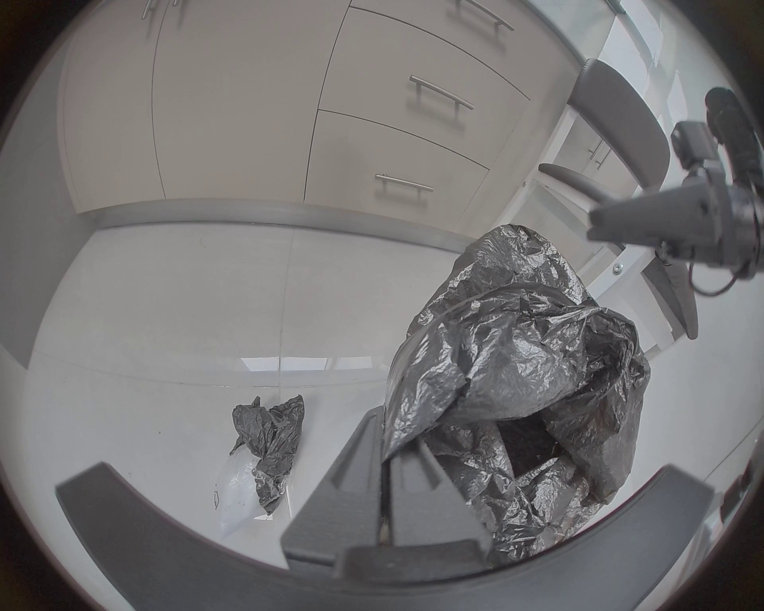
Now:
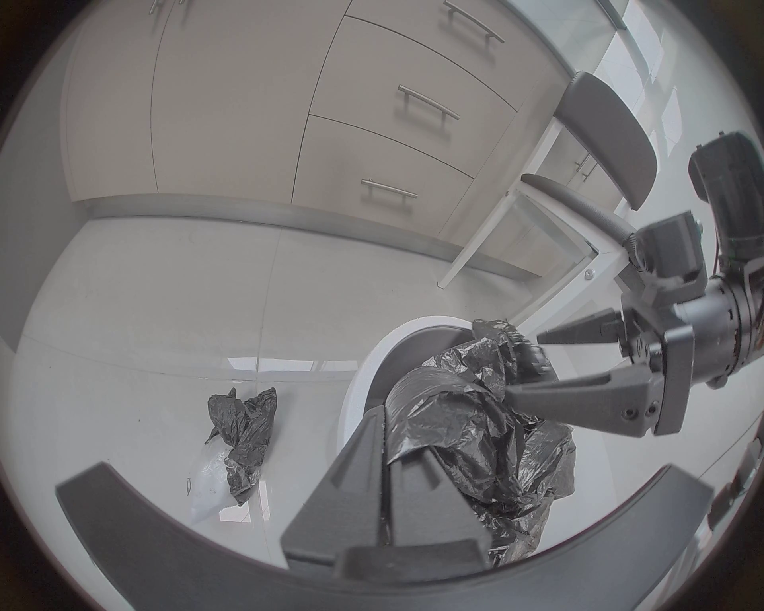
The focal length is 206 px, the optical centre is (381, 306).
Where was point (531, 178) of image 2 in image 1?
[548, 167]
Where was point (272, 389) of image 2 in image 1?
[299, 397]
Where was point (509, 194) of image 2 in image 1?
[527, 185]
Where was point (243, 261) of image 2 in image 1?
[257, 263]
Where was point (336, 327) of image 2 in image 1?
[357, 327]
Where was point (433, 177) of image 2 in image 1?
[448, 169]
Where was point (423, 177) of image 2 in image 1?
[438, 170]
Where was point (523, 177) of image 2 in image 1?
[540, 166]
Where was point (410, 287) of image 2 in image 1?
[428, 283]
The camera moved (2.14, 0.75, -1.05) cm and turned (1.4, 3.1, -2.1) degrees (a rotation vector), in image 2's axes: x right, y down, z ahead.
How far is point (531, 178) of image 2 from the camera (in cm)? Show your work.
In image 1: (548, 167)
Lens distortion: too large to triangulate
Depth by eye ≈ 33.1 cm
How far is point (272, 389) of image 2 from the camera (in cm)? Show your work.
In image 1: (299, 397)
Lens distortion: too large to triangulate
Depth by eye ≈ 23.7 cm
